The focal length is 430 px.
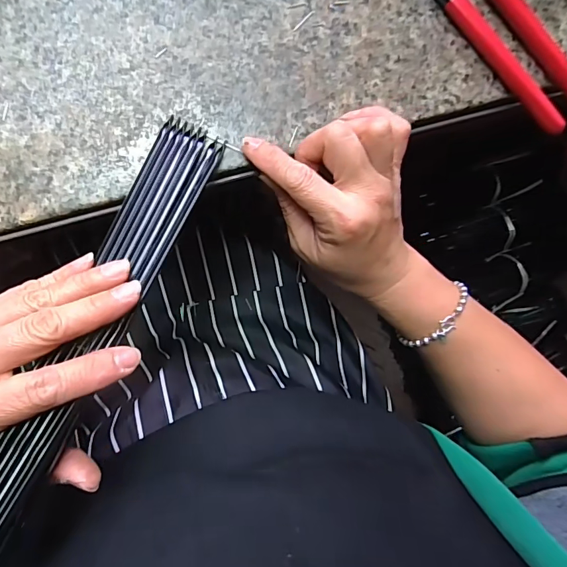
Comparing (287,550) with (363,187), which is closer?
(287,550)

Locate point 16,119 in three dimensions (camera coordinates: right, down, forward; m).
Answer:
(-0.162, -0.100, 0.238)

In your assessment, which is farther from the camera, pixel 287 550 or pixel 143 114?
pixel 143 114

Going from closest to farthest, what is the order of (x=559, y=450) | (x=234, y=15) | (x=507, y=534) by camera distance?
(x=507, y=534) → (x=234, y=15) → (x=559, y=450)

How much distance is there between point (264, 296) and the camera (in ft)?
1.469

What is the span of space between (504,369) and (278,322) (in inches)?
8.03

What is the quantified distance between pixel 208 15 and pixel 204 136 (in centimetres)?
7.5

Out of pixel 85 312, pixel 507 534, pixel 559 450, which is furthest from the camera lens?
pixel 559 450

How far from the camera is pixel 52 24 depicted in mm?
239

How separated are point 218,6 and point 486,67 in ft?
0.567

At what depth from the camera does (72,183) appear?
24.7 centimetres

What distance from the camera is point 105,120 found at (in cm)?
24.8

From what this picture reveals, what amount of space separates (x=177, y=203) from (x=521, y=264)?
0.845 metres

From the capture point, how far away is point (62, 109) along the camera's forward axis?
24.3cm

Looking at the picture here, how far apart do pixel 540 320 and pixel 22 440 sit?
1.062m

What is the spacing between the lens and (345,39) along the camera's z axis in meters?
0.271

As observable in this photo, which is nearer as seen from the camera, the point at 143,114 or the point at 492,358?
the point at 143,114

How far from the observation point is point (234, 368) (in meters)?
0.363

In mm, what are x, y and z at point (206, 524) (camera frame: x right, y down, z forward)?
(-40, 121, 212)

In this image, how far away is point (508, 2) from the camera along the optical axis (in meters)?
0.276

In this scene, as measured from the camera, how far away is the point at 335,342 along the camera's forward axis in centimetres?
44.0

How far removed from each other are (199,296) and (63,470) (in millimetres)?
261

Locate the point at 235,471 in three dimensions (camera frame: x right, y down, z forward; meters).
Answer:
(-0.029, 0.109, 0.247)
